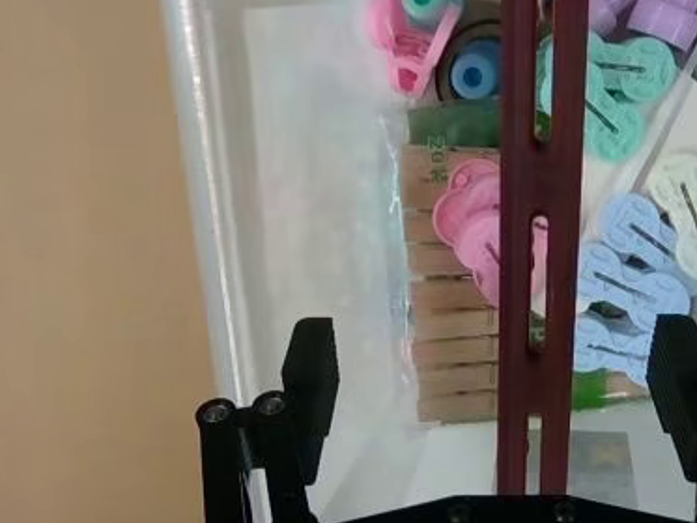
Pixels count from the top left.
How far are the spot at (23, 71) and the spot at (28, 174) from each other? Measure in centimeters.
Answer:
6 cm
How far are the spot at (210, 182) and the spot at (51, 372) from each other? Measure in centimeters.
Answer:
35 cm
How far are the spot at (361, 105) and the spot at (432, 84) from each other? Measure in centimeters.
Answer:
3 cm
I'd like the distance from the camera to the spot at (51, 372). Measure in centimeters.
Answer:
51 cm
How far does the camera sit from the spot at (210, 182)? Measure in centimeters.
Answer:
21 cm
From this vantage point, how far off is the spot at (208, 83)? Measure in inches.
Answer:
8 in
